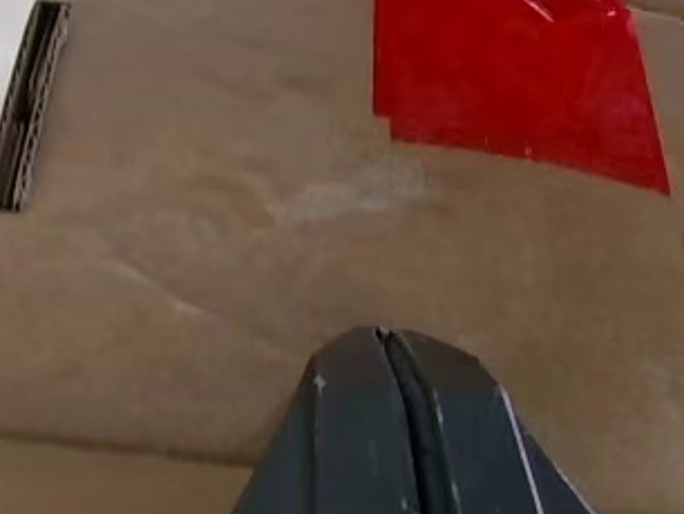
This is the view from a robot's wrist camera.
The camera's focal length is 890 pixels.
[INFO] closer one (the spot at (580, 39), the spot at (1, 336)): spot at (1, 336)
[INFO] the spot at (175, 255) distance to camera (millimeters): 103
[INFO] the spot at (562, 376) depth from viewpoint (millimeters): 108
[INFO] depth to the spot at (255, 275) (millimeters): 104
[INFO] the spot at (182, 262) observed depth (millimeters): 103
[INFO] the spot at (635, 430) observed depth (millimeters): 106
